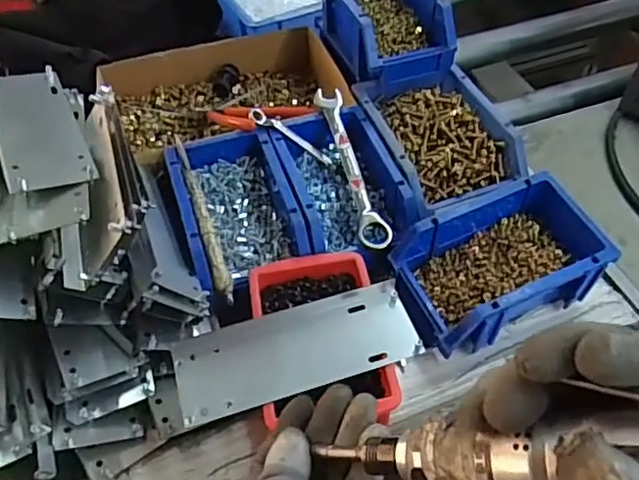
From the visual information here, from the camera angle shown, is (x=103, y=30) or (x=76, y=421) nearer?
(x=76, y=421)

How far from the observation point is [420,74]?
0.63 m

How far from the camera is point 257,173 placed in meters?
0.59

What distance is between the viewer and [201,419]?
410 millimetres

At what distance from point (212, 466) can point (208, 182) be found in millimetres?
268

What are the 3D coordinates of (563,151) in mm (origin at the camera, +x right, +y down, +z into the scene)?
(289, -104, 688)

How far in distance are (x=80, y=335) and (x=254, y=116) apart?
10.38 inches

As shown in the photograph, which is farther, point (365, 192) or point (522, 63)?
point (522, 63)

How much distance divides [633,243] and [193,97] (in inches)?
20.46

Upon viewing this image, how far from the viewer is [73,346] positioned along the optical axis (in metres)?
0.46

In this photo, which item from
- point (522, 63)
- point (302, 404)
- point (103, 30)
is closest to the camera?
point (302, 404)

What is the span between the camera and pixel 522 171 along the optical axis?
558 mm

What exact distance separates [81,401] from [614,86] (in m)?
0.73

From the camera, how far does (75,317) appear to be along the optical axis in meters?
0.44

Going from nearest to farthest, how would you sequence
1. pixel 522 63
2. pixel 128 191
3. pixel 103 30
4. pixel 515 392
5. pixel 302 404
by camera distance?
pixel 515 392
pixel 302 404
pixel 128 191
pixel 103 30
pixel 522 63

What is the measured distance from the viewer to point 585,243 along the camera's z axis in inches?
19.46

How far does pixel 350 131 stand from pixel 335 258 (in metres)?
0.16

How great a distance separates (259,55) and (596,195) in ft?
1.41

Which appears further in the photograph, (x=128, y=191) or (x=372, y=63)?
(x=372, y=63)

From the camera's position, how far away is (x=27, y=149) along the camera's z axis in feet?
1.53

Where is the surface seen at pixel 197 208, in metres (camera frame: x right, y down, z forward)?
(-0.109, -0.028, 0.526)

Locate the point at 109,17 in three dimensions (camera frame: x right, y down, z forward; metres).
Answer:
(-0.256, -0.271, 0.717)

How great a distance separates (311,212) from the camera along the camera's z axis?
0.51 metres
